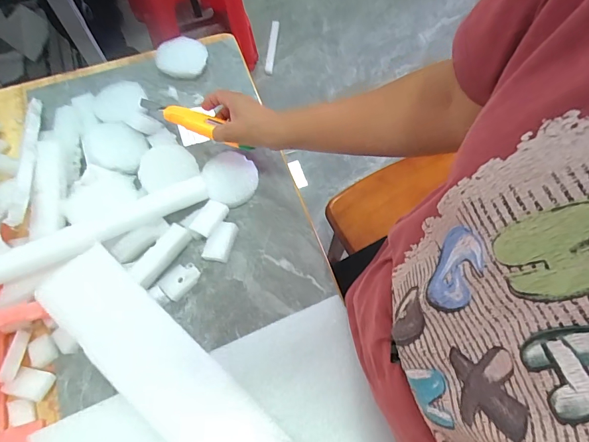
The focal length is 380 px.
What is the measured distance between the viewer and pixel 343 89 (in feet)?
5.295

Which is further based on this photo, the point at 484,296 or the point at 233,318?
the point at 233,318

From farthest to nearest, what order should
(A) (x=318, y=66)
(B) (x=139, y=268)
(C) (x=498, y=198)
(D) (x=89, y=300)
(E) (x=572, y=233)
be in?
1. (A) (x=318, y=66)
2. (B) (x=139, y=268)
3. (D) (x=89, y=300)
4. (C) (x=498, y=198)
5. (E) (x=572, y=233)

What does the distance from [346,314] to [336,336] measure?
2.8 cm

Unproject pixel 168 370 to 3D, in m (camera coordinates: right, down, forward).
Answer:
(-0.131, 0.156, 0.398)

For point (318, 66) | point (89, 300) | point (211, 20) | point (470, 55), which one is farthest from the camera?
point (211, 20)

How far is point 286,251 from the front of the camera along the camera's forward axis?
0.511 m

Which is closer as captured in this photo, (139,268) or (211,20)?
(139,268)

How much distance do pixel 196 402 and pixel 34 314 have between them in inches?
8.32

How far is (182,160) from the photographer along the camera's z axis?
527 millimetres

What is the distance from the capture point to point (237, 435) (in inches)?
14.45

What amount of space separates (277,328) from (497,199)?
0.331 meters

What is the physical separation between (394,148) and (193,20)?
1.898 meters

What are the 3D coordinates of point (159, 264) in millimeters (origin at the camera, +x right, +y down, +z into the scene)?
(-168, 54, 474)

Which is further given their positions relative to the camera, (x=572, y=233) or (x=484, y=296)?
(x=484, y=296)

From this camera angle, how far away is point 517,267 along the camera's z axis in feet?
0.552

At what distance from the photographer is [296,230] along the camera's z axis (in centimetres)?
52.2

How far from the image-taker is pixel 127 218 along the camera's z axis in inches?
18.93

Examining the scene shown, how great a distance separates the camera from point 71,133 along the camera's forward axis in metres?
0.566

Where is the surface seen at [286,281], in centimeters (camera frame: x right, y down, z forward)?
(-1.1, 7.9, 49.4)

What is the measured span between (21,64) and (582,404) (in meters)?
2.312

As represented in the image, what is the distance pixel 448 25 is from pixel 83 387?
6.070ft

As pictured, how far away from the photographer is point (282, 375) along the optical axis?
43.3cm
